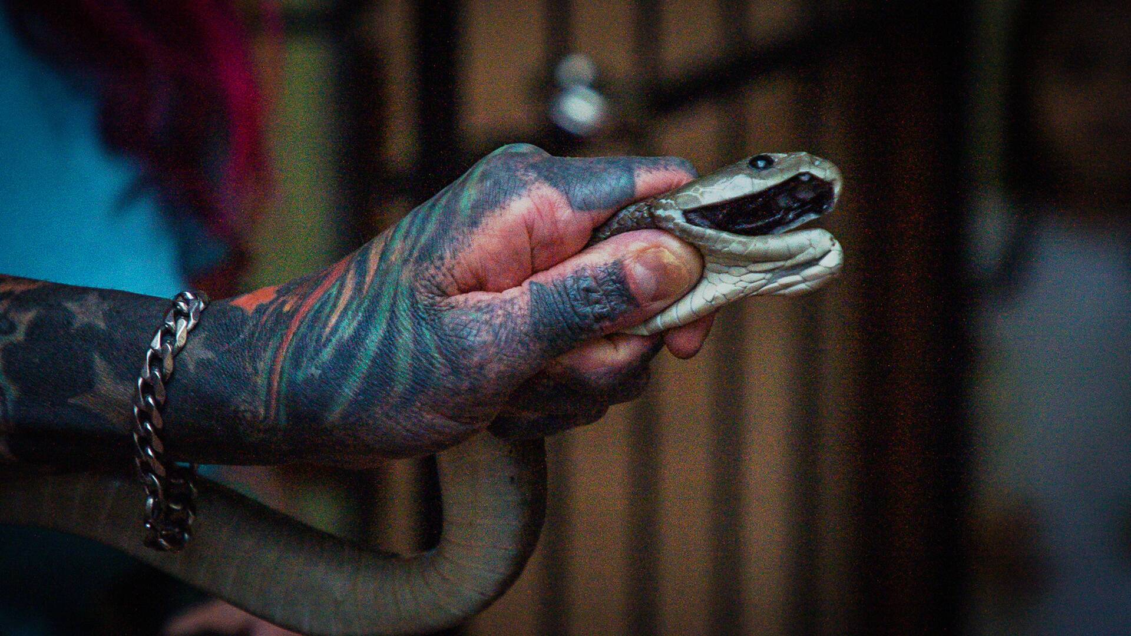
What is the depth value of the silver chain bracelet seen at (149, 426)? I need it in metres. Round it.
0.26 m
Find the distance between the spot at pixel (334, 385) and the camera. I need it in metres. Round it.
0.24 m
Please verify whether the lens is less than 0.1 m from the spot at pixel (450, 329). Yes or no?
no
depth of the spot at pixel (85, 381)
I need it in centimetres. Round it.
27 cm
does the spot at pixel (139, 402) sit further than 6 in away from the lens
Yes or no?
yes
